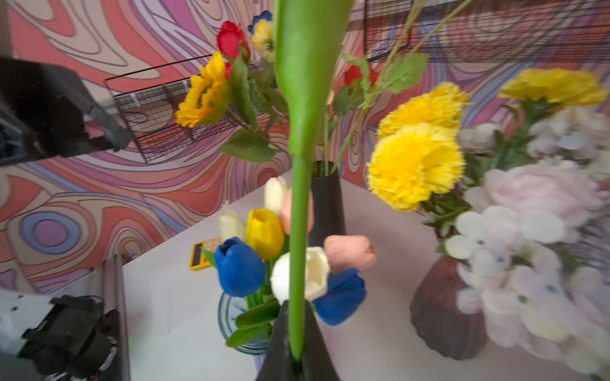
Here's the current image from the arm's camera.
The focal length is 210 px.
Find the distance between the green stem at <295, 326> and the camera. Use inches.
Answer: 2.8 in
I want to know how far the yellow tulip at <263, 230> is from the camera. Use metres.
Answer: 0.174 m
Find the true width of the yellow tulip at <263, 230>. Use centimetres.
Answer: 3.2 cm
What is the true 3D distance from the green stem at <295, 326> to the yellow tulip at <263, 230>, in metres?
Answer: 0.108 m
